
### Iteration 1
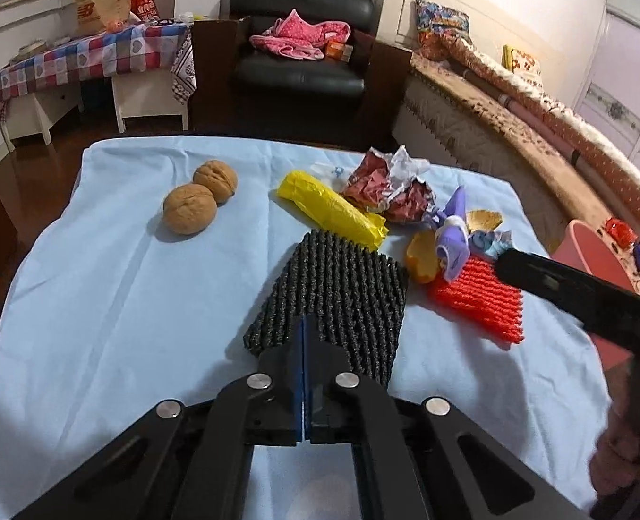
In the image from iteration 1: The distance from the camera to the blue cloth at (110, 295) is 5.9 in.

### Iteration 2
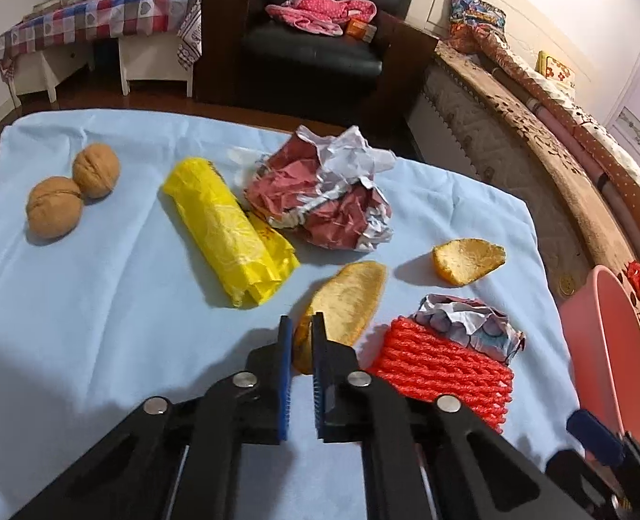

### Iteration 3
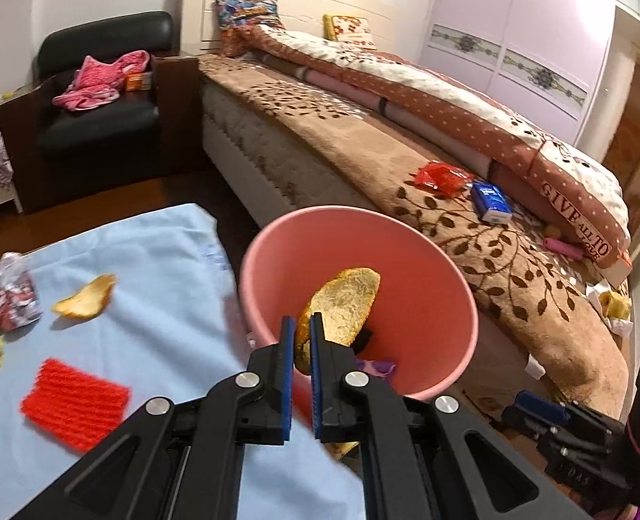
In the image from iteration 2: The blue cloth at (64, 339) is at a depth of 3.8 in.

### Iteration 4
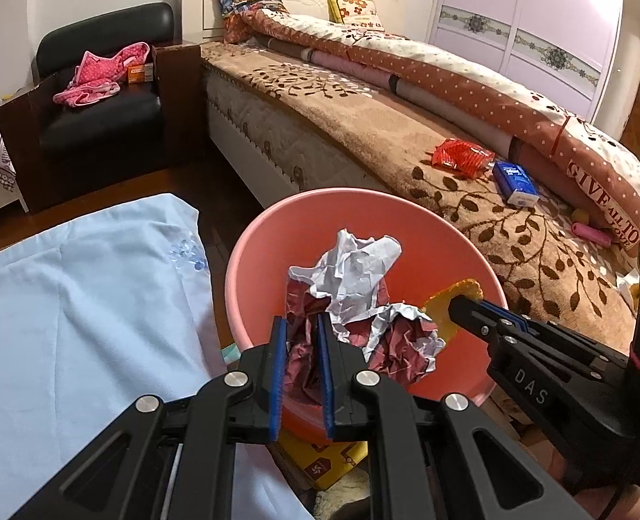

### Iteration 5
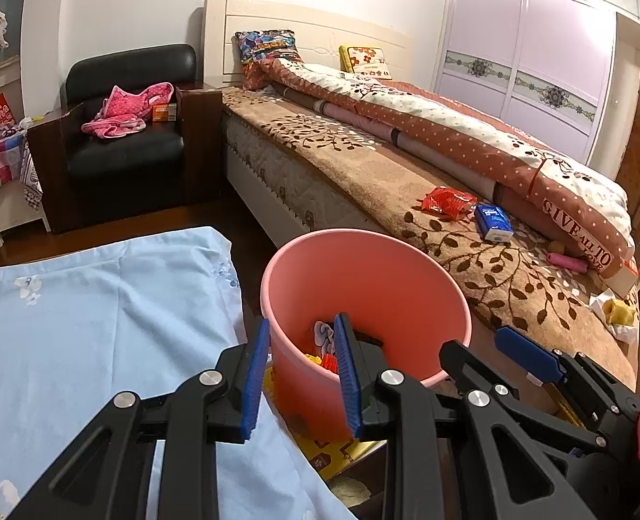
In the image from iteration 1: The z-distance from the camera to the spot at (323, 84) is 41.4 in.
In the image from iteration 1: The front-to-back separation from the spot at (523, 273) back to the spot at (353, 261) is 2.6 in.
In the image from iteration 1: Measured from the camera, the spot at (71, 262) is 5.8 in away.
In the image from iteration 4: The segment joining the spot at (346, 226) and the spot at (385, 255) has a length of 5.8 in.
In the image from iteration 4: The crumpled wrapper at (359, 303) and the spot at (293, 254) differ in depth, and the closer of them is the crumpled wrapper at (359, 303).
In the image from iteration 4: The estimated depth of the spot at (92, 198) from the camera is 37.6 in.
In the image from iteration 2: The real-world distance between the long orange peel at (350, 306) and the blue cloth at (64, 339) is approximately 5.8 in.
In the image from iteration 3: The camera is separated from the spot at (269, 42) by 39.0 in.
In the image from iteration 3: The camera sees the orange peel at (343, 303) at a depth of 5.8 in.
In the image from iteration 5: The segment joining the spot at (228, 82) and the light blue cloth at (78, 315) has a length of 68.9 in.
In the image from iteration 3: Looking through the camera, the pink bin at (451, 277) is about 11.7 in away.
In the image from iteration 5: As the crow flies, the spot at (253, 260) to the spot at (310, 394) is 35.1 in.
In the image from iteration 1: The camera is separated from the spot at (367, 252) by 7.8 in.
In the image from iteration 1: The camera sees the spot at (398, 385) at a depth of 6.3 in.
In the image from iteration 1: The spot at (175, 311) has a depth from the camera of 6.2 in.
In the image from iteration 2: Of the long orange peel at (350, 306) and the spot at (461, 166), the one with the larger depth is the spot at (461, 166).
